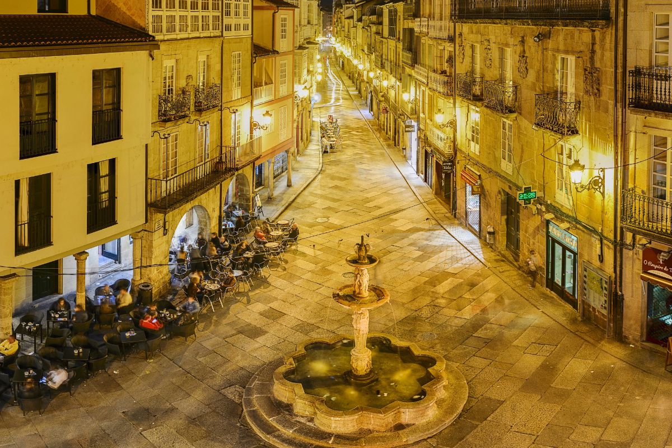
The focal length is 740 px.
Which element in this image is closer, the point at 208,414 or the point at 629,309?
the point at 208,414

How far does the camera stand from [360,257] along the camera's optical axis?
19922mm

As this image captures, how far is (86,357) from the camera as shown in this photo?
21.4m

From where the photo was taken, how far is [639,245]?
23.1 m

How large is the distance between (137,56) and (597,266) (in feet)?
56.0

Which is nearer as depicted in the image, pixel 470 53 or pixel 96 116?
pixel 96 116

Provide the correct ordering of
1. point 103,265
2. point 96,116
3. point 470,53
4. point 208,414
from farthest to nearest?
point 470,53 > point 103,265 > point 96,116 > point 208,414

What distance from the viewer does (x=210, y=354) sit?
23391 mm

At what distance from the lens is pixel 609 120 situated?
77.9 feet

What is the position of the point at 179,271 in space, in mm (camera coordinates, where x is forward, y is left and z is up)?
(30203, 6349, -1919)

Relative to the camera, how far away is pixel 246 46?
36750 mm

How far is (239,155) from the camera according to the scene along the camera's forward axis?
3647 cm

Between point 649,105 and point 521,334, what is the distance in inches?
329

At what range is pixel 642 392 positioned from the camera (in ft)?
67.1

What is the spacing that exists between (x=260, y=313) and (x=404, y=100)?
115ft

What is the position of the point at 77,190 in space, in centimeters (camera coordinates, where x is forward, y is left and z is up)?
(2300, 800, 105)

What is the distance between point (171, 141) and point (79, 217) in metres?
6.59

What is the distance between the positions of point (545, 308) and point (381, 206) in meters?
17.5

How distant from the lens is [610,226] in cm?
2408

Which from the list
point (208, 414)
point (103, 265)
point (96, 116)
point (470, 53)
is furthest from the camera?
point (470, 53)

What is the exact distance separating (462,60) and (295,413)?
2449 centimetres

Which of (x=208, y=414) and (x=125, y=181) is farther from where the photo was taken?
(x=125, y=181)

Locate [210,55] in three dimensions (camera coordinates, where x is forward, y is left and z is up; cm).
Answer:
(3209, 539, 725)
